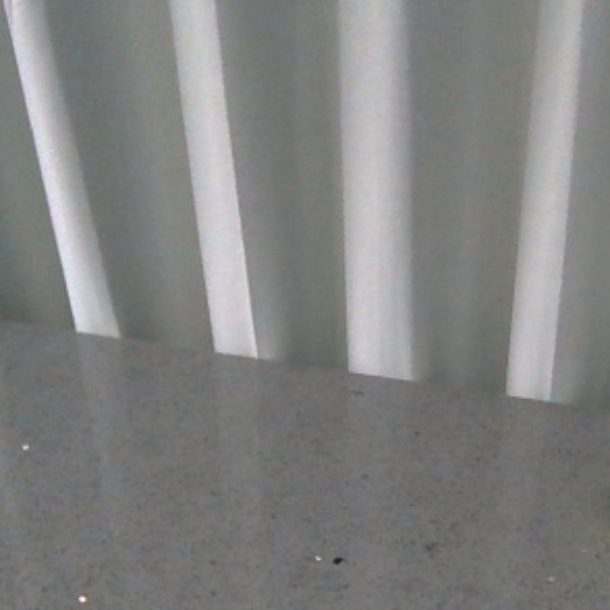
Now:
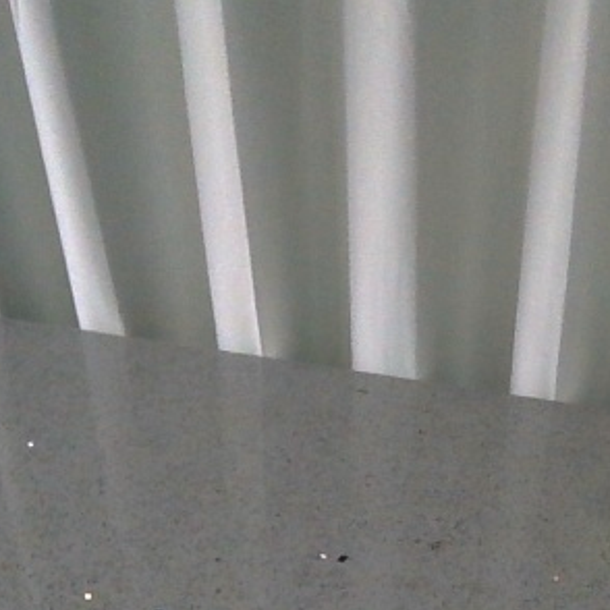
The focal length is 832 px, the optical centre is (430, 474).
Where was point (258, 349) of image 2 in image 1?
[253, 351]
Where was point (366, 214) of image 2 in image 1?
[361, 216]
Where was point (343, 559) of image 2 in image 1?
[338, 561]
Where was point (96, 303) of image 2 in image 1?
[92, 306]
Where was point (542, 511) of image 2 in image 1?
[537, 512]
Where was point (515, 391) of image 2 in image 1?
[511, 392]
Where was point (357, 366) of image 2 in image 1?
[353, 367]
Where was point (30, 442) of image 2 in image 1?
[25, 445]
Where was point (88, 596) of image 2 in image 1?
[82, 599]
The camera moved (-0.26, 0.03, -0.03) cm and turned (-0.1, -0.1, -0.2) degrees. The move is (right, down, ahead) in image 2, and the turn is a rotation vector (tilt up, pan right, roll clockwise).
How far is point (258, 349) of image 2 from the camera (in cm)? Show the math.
In image 1: (253, 351)
Lens distortion: small
With the camera's turn undone = (253, 351) rotated by (0.1, 0.1, 0.2) degrees = (255, 349)
Parallax in x = 255 - 258 = -3 px, too small to triangulate
Depth by eye ≈ 80.9 cm
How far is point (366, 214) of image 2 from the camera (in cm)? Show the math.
In image 1: (361, 216)
Lens distortion: small
With the camera's turn undone = (361, 216) rotated by (0.1, 0.1, 0.2) degrees = (363, 214)
Parallax in x = 363 - 366 = -3 px, too small to triangulate
Depth by eye ≈ 70.7 cm
